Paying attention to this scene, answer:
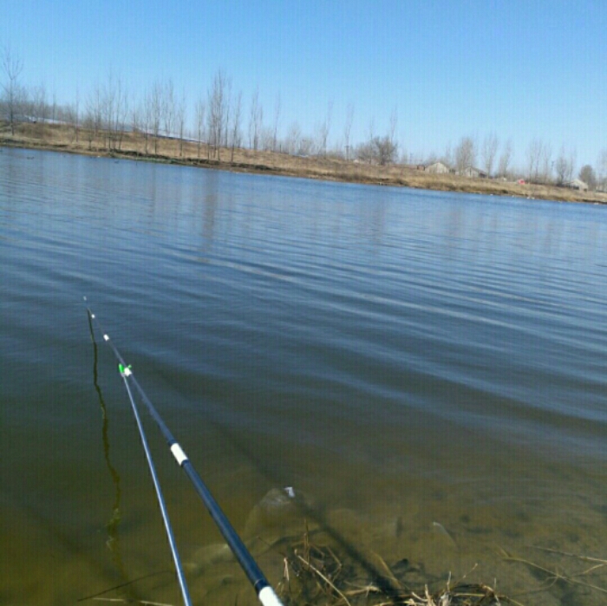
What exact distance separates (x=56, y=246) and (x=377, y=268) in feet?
22.1

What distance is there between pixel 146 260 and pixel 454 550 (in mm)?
9073

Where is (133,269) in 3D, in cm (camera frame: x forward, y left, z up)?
(1057, 306, 61)

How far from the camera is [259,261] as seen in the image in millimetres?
12594

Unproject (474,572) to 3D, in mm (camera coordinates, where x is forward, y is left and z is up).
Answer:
(3461, -1013, -1595)

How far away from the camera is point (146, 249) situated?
41.4 ft

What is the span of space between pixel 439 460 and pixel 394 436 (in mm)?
490

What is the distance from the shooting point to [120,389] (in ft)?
18.0

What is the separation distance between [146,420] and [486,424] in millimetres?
3133

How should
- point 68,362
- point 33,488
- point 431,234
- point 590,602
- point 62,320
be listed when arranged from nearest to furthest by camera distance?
point 590,602 → point 33,488 → point 68,362 → point 62,320 → point 431,234

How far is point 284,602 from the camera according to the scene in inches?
122

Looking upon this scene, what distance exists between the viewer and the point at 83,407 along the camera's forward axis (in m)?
5.09

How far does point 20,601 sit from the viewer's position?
3.05 m

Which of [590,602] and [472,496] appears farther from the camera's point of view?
[472,496]

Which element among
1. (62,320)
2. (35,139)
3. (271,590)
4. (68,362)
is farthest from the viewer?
(35,139)

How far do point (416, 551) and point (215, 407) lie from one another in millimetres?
2355

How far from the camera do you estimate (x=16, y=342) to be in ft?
20.9

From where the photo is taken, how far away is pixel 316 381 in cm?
624

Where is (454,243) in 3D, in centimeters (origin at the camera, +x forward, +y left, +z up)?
(1928, -499, 197)

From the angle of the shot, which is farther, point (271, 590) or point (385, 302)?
point (385, 302)

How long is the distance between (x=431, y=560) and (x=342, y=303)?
6299 mm

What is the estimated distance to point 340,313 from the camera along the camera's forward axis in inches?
353

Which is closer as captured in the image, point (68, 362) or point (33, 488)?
point (33, 488)
